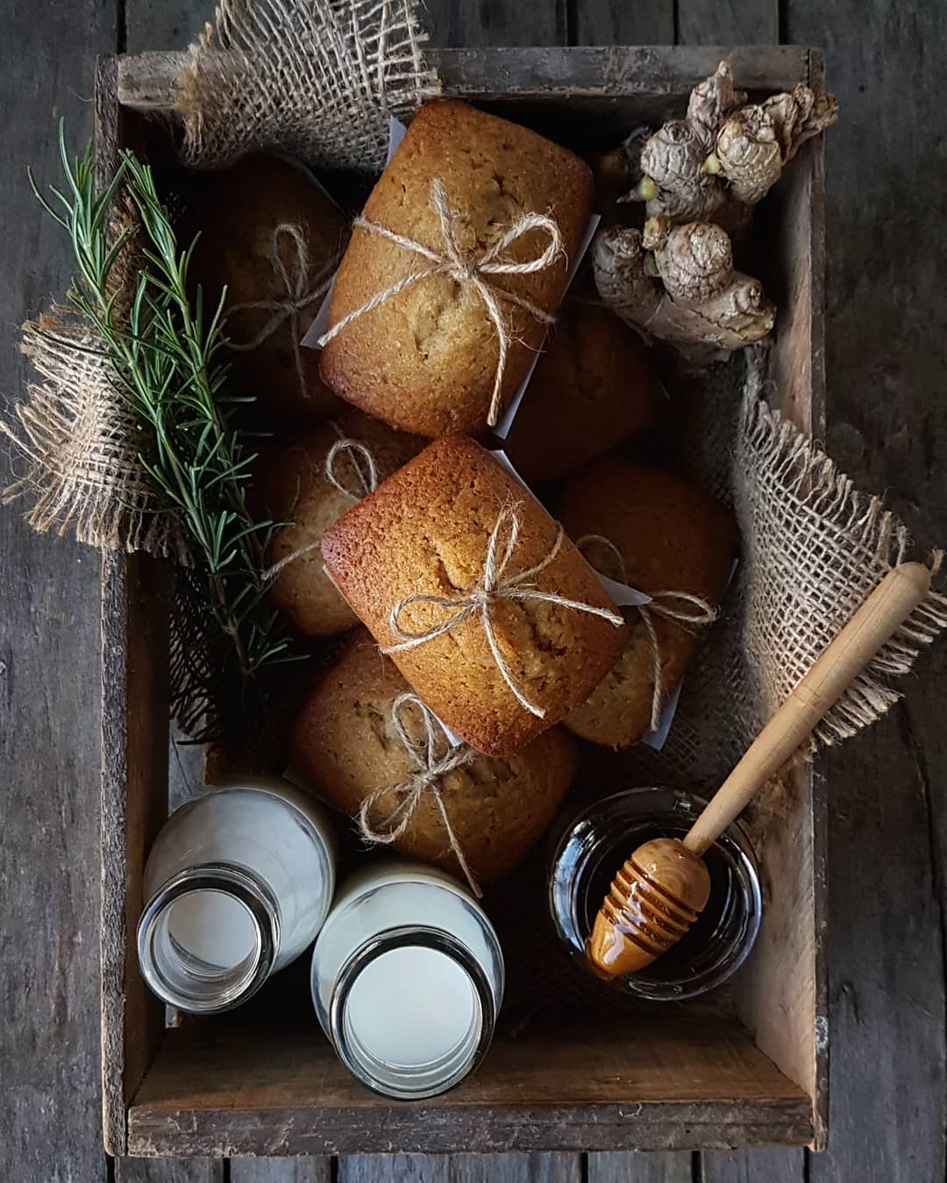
**How far back from the lens is pixel (743, 551)?
Options: 57 cm | 30 cm**
57 cm

**Looking at this photo, what's the depth of the wooden crate at (544, 1065)?
Options: 115 cm | 53 cm | 249 cm**
53 cm

**Guess how far the rosemary sprig at (178, 431) is from the lens.
Options: 79 cm | 53 cm**
53 cm

**distance the wooden honey dipper at (676, 861) and the rosemary sprig at (178, 431)
Options: 15 cm | 21 cm**
21 cm

